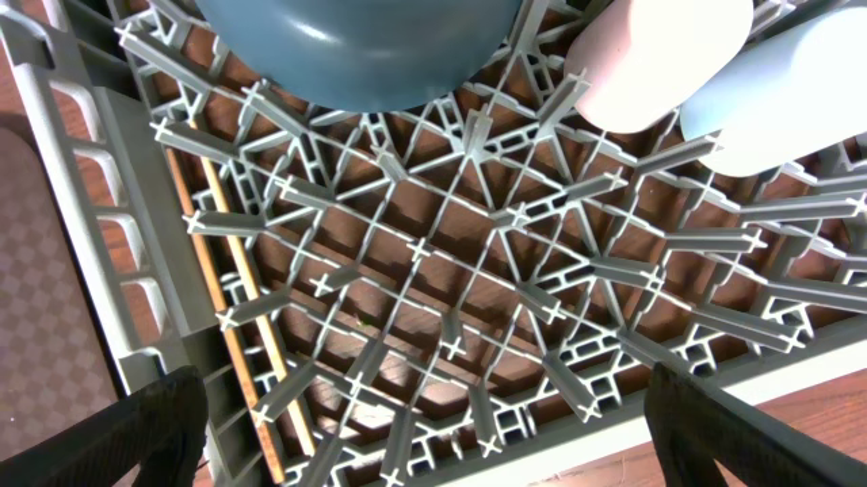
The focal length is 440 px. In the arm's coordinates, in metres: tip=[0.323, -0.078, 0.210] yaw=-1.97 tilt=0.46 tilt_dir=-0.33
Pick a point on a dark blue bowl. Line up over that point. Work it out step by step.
Dark blue bowl: pixel (362, 54)
Where the gripper would land: (440, 299)
Offset right in the picture ≈ -0.039 m
Offset up in the picture ≈ 0.133 m
Picture right, in the arm's axes = (cos(yaw), sin(yaw)) = (cos(-1.97), sin(-1.97)) = (-0.389, -0.921)
Picture up, in the arm's axes = (-sin(yaw), cos(yaw)) = (0.921, -0.389)
Move = offset right × picture right + offset up × picture up = -0.039 × (-0.389, -0.921) + 0.133 × (0.921, -0.389) = (0.138, -0.016) m
Target = tip + move = (0.323, -0.078) + (0.138, -0.016) = (0.461, -0.094) m
Distance to move = √(0.138² + (-0.016)²) = 0.139 m
Already lined up (within 0.02 m)? 0.139 ≥ 0.02, so no
